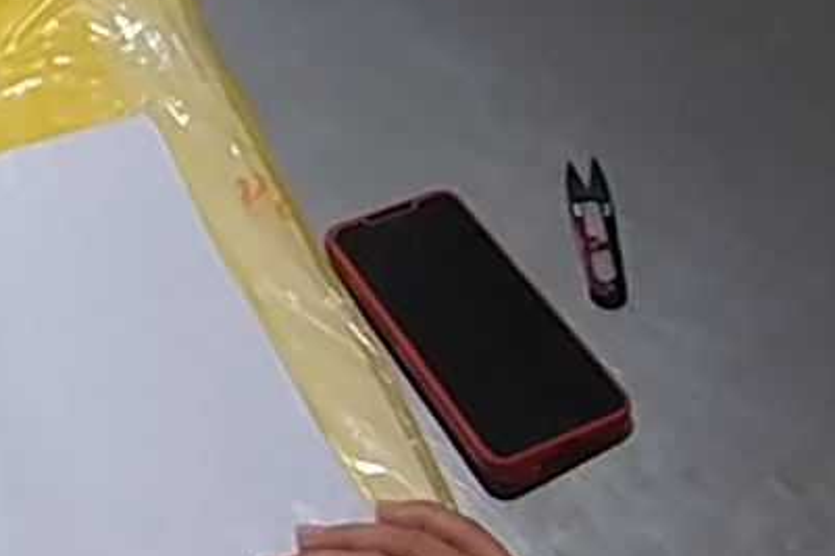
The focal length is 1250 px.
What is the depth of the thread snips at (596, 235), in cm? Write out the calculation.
Opposite edges: (591, 157), (619, 309)
Actual size parallel to the image plane: about 8.3 cm
Apparent size = sqrt((619 - 591)^2 + (309 - 157)^2) = 155 px
Distance = focal length * actual size / apparent size = 1250 * 8.3 / 155 = 66.9 cm
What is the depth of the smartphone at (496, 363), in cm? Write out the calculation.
Opposite edges: (388, 205), (573, 467)
Actual size parallel to the image plane: about 16.0 cm
Apparent size = sqrt((573 - 388)^2 + (467 - 205)^2) = 321 px
Distance = focal length * actual size / apparent size = 1250 * 16.0 / 321 = 62.3 cm
